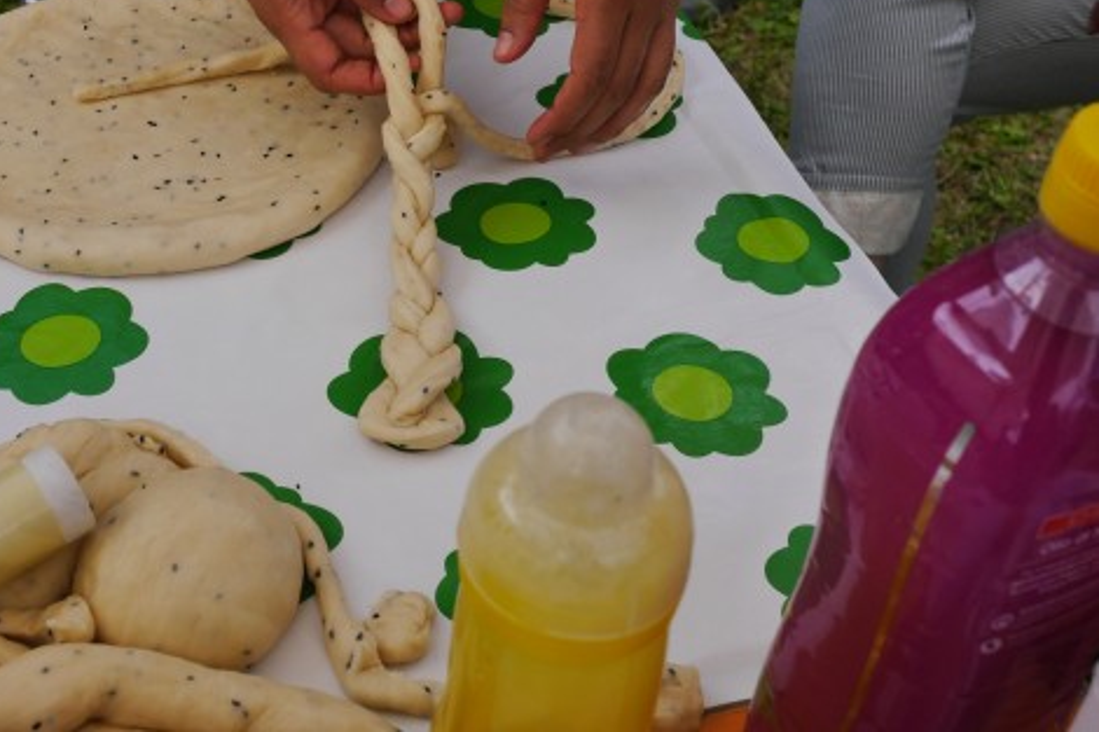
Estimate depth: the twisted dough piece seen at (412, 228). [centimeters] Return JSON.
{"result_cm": 91.4}
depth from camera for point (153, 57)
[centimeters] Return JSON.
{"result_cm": 105.3}
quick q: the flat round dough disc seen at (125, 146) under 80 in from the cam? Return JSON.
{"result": true}
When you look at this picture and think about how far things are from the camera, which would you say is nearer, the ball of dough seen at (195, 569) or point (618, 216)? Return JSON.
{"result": "ball of dough seen at (195, 569)"}
